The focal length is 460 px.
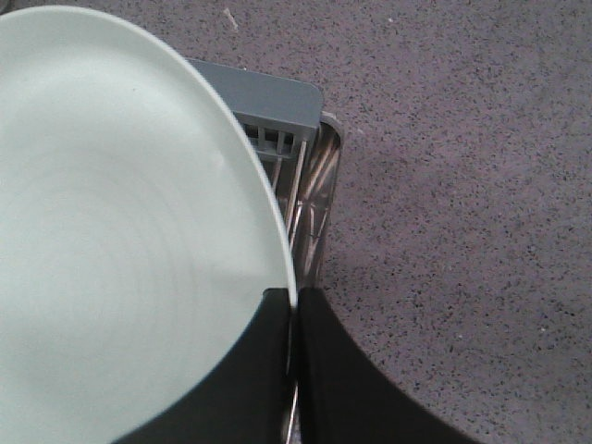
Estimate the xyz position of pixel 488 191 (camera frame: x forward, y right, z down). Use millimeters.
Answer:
(340, 140, -11)

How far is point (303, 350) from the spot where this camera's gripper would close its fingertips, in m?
0.026

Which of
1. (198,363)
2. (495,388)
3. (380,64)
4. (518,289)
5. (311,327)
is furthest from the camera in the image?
(380,64)

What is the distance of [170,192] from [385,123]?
23.4 centimetres

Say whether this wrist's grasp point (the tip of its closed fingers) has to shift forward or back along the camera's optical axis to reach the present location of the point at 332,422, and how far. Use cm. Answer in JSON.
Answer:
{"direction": "back", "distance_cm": 5.7}

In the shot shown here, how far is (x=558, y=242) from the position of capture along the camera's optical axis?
13.04 inches

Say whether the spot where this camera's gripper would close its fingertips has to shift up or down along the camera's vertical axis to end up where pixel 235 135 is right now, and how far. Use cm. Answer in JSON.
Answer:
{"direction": "up", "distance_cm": 5.2}

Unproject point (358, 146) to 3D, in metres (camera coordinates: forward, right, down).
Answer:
(0.345, 0.045, -0.046)

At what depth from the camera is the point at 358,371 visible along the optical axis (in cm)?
8.0

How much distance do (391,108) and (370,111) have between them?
17mm

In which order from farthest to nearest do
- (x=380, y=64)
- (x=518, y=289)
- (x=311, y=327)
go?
(x=380, y=64)
(x=518, y=289)
(x=311, y=327)

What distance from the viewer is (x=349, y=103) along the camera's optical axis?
355 mm

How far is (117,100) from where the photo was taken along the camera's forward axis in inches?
6.21

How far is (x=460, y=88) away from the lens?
1.196ft

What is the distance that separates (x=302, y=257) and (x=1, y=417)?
20.1 centimetres

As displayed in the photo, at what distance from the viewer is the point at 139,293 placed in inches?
6.24

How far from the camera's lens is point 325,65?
364 millimetres

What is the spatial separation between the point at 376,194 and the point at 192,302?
20.9 centimetres

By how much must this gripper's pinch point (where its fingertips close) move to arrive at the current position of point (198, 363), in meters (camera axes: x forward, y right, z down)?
(0.030, -0.032, 0.021)

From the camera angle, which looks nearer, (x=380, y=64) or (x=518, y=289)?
(x=518, y=289)

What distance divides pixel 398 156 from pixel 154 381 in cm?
24.5

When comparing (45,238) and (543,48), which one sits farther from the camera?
(543,48)

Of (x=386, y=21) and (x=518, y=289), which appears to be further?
(x=386, y=21)

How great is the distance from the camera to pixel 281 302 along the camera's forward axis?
106 millimetres

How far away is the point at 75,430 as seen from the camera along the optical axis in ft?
0.526

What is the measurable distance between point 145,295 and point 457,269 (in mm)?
231

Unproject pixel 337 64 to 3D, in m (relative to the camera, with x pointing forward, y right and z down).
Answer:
(0.365, 0.031, -0.113)
